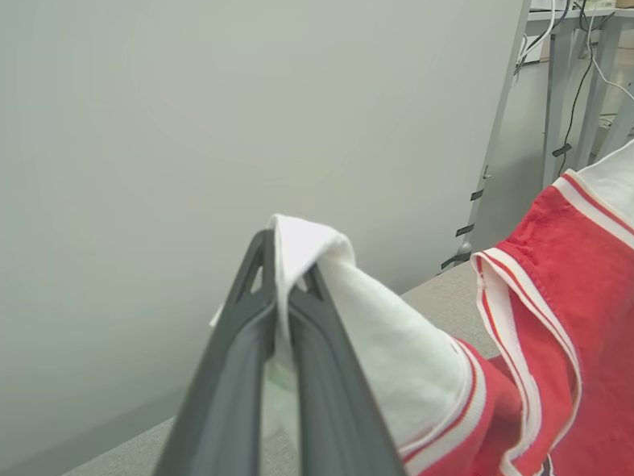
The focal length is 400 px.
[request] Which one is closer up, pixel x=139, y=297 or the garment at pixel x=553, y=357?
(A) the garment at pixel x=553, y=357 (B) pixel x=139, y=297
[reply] (A) the garment at pixel x=553, y=357
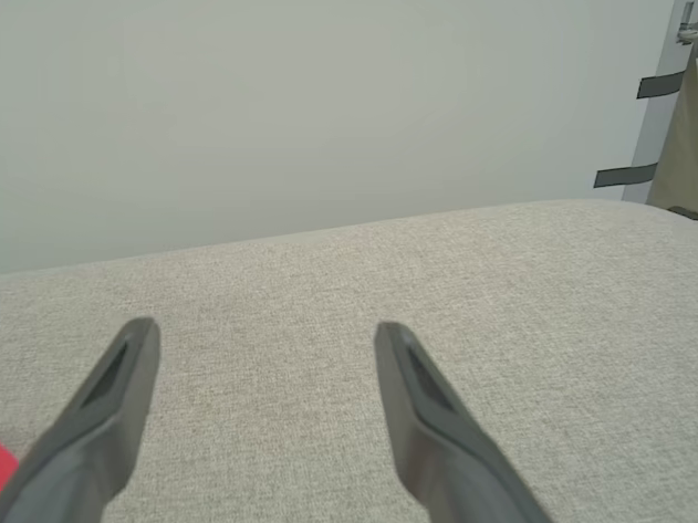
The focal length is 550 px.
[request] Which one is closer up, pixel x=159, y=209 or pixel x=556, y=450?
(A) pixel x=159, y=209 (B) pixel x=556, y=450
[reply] (B) pixel x=556, y=450
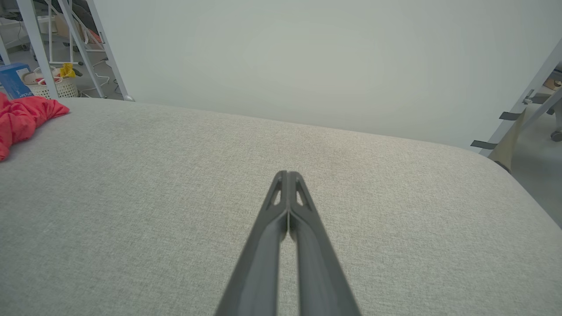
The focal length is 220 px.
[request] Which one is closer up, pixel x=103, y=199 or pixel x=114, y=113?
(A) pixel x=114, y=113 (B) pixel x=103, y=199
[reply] (B) pixel x=103, y=199
